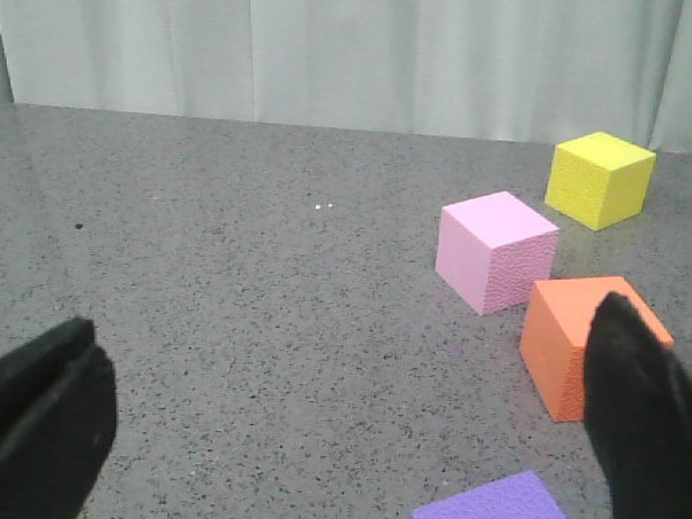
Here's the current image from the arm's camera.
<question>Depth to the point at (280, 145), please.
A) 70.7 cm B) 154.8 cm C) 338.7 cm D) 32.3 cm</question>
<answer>A)</answer>
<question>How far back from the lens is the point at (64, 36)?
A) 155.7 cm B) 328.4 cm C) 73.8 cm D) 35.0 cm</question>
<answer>C)</answer>
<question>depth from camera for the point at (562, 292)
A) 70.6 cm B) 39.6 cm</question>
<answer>B)</answer>
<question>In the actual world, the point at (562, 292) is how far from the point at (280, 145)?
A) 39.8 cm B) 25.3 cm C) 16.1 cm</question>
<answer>A)</answer>
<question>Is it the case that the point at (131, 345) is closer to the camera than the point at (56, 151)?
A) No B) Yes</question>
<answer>B)</answer>
